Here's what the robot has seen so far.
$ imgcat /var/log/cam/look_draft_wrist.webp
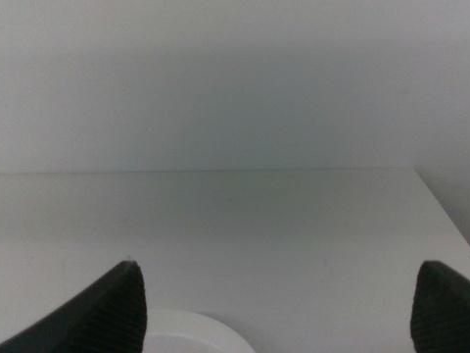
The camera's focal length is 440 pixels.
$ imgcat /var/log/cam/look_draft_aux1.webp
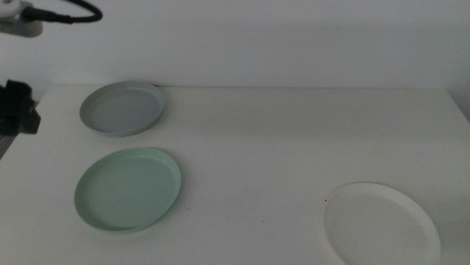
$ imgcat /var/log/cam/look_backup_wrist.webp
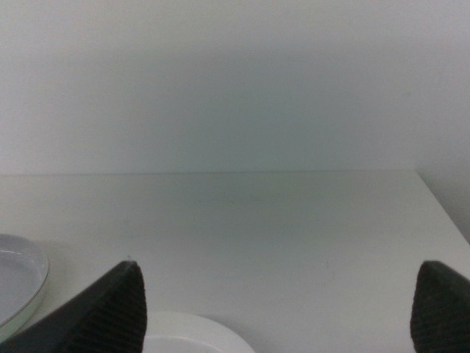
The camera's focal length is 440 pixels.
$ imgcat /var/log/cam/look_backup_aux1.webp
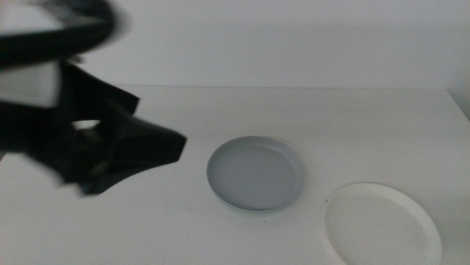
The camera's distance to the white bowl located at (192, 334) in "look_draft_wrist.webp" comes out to 36.3 cm.
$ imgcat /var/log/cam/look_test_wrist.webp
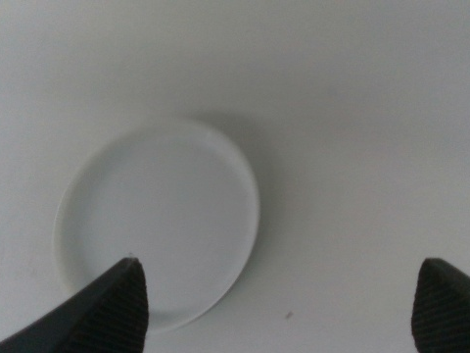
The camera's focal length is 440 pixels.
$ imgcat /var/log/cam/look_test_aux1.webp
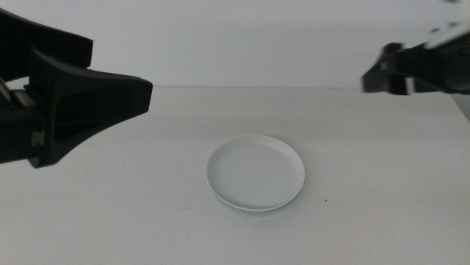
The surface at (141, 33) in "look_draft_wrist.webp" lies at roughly 59.3 cm from the camera.
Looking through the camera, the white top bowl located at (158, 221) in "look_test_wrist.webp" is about 43.0 cm away.
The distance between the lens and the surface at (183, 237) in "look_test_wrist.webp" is 41.8 cm.
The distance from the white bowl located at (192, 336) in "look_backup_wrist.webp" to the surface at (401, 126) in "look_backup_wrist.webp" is 42.8 cm.
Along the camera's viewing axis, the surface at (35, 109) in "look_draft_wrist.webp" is 65.1 cm out.
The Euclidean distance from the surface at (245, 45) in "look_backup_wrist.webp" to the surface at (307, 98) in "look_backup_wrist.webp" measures 11.2 cm.
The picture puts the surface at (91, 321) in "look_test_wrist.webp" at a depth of 8.8 cm.
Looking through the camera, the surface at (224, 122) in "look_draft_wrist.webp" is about 63.9 cm away.
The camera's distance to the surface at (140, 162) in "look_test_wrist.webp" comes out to 45.6 cm.
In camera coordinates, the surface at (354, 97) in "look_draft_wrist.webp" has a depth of 61.0 cm.
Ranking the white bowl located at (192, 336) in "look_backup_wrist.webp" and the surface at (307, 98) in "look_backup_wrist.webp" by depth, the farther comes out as the surface at (307, 98) in "look_backup_wrist.webp".
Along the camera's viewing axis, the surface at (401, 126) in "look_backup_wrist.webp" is 62.5 cm out.
